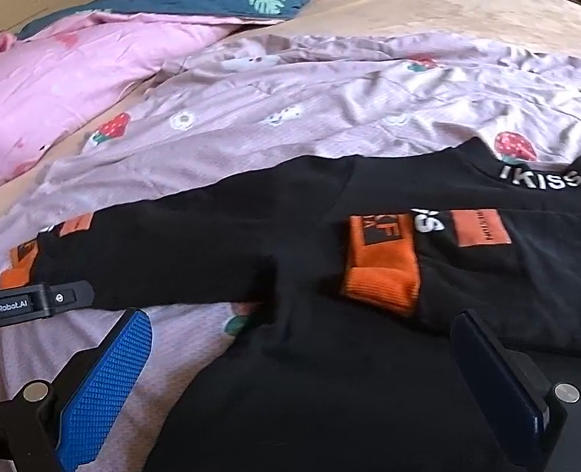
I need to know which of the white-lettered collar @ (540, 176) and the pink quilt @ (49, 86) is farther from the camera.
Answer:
the pink quilt
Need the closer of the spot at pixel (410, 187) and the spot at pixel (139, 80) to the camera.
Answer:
the spot at pixel (410, 187)
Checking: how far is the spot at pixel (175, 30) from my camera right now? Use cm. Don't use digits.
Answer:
seventy-four centimetres
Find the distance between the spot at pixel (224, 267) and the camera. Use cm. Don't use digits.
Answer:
twenty-eight centimetres
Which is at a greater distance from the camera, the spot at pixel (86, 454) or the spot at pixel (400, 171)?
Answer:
the spot at pixel (400, 171)
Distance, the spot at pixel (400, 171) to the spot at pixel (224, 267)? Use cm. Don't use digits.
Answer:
eighteen centimetres
